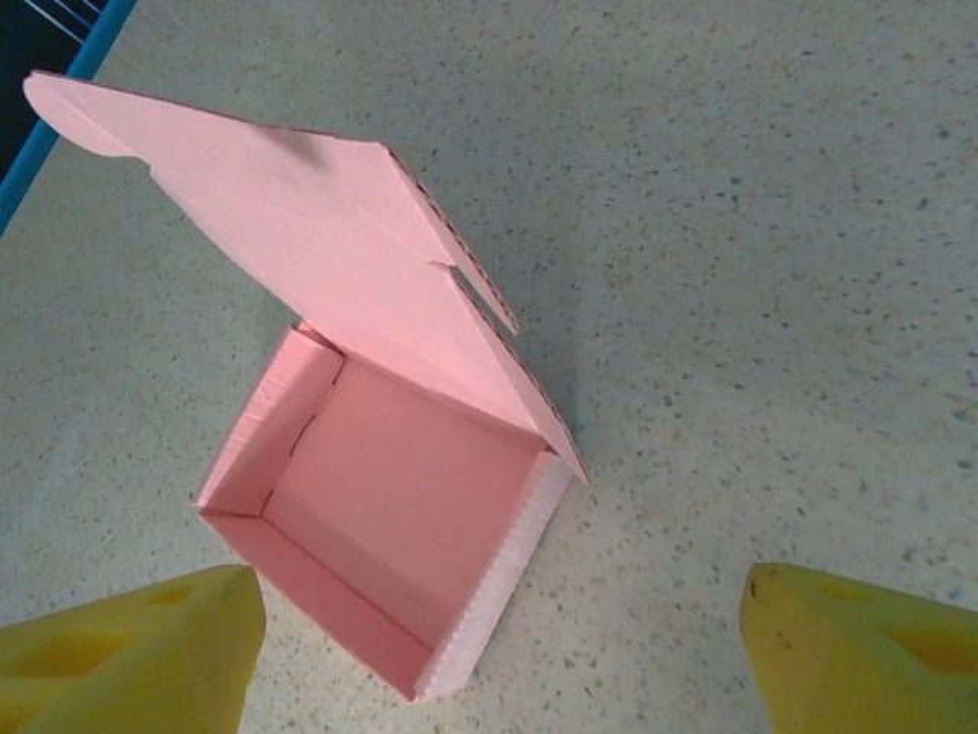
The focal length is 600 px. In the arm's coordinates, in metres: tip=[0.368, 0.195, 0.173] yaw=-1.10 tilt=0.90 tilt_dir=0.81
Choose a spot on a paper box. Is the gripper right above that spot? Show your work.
Paper box: at (395, 467)
Going straight down, the gripper lands at: (658, 599)
Gap right in the picture ≈ -0.120 m
Gap up in the picture ≈ 0.062 m
Picture right, in the arm's axes = (cos(yaw), sin(yaw)) = (cos(-1.10), sin(-1.10)) = (0.454, -0.891)
Picture up, in the arm's axes = (-sin(yaw), cos(yaw)) = (0.891, 0.454)
Move = gap right × picture right + gap up × picture up = -0.120 × (0.454, -0.891) + 0.062 × (0.891, 0.454) = (0.001, 0.135) m
New position = tip + move = (0.368, 0.195) + (0.001, 0.135) = (0.369, 0.330) m
Length of the move = √(0.001² + 0.135²) = 0.135 m
Lined up (within 0.02 m)? 0.135 ≥ 0.02, so no
